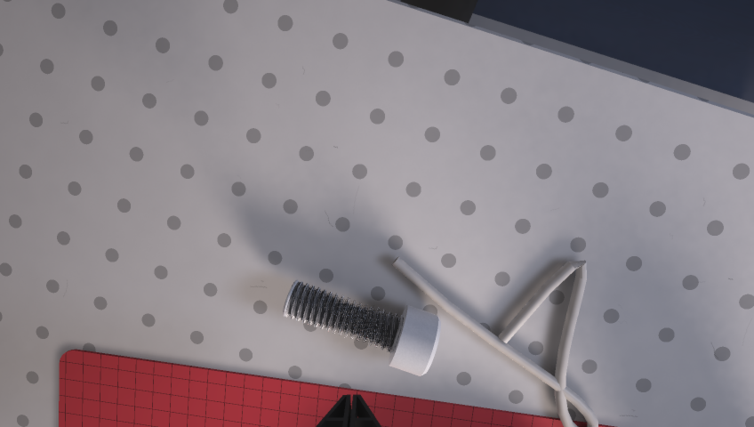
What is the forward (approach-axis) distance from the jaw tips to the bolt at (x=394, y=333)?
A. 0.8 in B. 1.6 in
B.
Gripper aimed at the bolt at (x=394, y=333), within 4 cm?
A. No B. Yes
B.
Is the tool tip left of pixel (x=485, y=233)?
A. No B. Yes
B.
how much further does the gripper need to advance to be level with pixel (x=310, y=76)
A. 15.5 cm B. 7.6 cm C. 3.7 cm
B.
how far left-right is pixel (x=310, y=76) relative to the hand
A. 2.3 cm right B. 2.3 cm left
B.
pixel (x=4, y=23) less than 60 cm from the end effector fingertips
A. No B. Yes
B.
